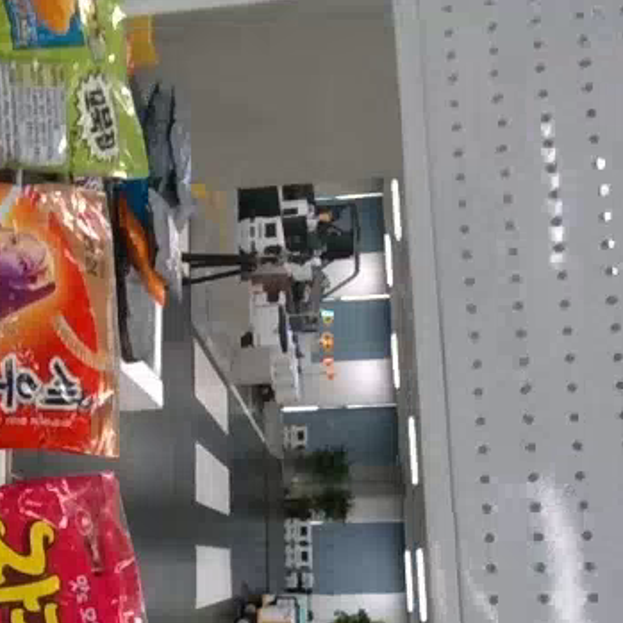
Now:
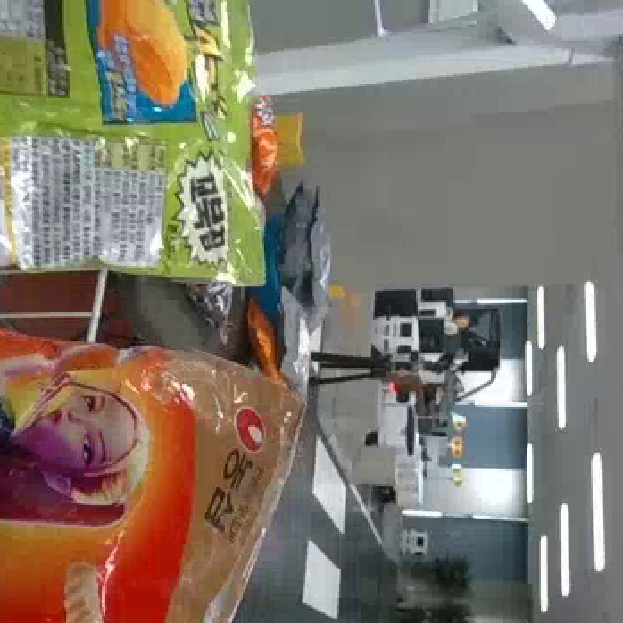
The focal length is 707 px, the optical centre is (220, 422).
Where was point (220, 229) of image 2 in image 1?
[111, 133]
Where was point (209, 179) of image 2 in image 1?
[99, 92]
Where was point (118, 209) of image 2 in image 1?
[31, 118]
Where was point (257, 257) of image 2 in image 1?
[142, 155]
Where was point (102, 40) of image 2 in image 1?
out of view
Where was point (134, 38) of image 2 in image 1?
out of view
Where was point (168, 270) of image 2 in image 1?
[73, 167]
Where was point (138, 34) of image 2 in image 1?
out of view
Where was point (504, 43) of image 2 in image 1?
out of view
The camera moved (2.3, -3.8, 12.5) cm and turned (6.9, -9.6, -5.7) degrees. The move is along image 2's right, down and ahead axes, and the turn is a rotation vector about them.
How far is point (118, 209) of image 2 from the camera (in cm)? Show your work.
Match in image 1: (31, 118)
Lens distortion: small
With the camera's turn undone = (31, 118) rotated by (-6.9, 9.6, 5.7) degrees = (183, 211)
Shift in x = 183 - 118 = 65 px
Pixels from centre = 183 - 220 = -37 px
Depth = (focal length * move right - pixels from centre * move ahead) / shift = (707 * 2.3 - (-37) * 12.5) / 65 = (1626.1 - (-462.5)) / 65 = 2088.6 / 65 = 32.1 cm
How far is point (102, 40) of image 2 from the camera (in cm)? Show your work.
Match in image 1: out of view, so can't triangulate
Estimated depth ~ 29.9 cm
